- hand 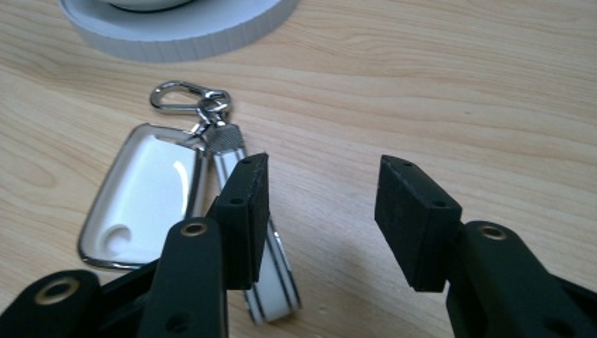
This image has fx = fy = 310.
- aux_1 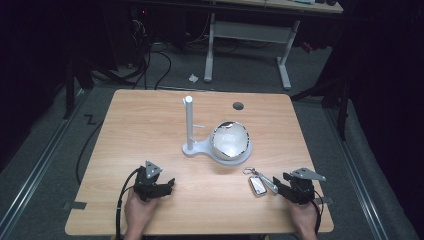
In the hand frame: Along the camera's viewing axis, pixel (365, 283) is 11.8 centimeters out.
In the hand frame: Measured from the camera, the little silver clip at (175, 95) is 17.2 centimeters away.
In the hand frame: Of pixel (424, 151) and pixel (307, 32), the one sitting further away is pixel (307, 32).
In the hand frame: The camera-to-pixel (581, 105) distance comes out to 16.5 centimeters.
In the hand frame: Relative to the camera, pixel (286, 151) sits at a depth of 15.1 centimeters.
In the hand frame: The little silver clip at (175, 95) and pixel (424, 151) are 13.7 centimeters apart.
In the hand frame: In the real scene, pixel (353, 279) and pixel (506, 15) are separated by 21.1 centimeters, point to point.
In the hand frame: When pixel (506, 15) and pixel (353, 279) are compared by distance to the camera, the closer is pixel (353, 279).
